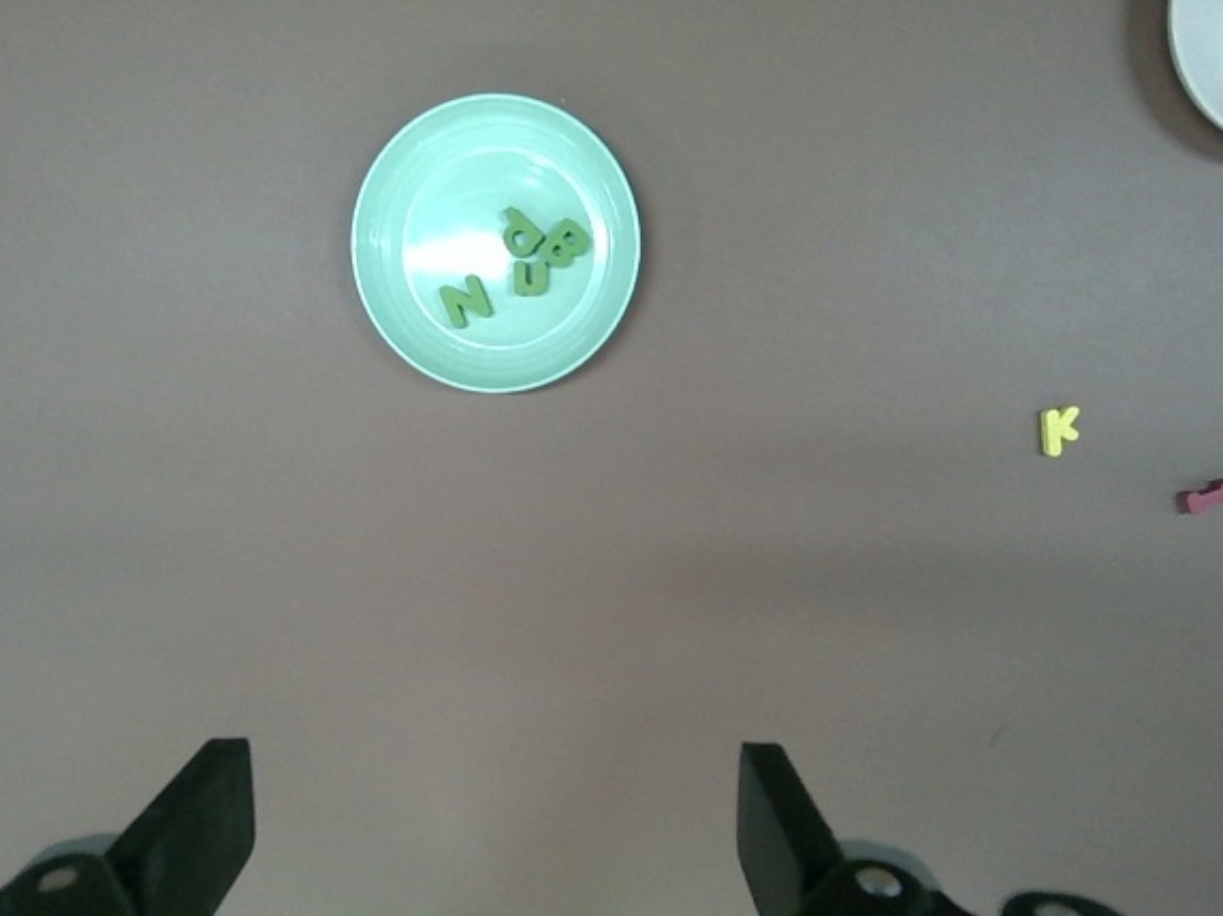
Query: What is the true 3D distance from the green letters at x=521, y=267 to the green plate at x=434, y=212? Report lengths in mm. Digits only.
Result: 74
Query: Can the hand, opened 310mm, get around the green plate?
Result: yes
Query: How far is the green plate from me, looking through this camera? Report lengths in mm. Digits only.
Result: 586
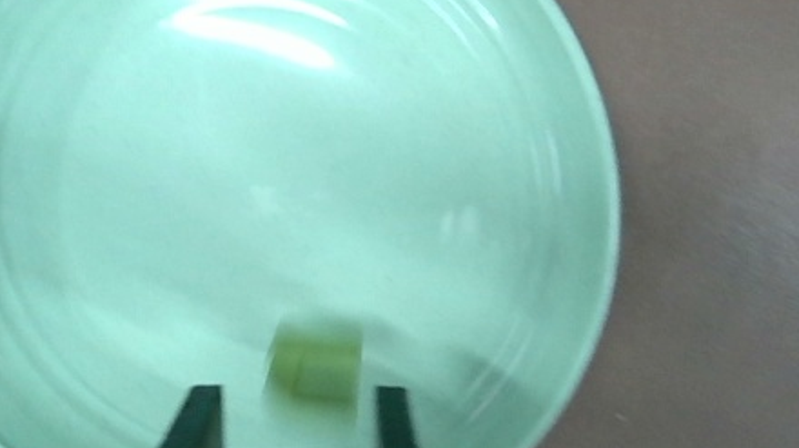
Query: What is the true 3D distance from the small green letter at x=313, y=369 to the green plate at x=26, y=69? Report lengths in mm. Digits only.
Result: 120
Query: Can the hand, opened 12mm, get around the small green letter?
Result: no
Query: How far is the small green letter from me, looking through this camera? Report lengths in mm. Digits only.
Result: 204
